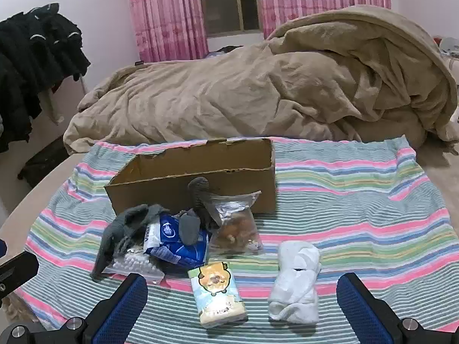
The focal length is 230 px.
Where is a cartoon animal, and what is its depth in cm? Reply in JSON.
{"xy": [217, 296], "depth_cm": 22.0}
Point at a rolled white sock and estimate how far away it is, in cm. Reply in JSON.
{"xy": [296, 281], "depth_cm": 21.6}
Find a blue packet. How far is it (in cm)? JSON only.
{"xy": [177, 243], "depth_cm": 25.2}
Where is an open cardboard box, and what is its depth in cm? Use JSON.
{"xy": [157, 194], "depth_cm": 30.8}
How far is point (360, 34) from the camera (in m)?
0.345
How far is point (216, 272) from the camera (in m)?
0.238
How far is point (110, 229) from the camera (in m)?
0.264
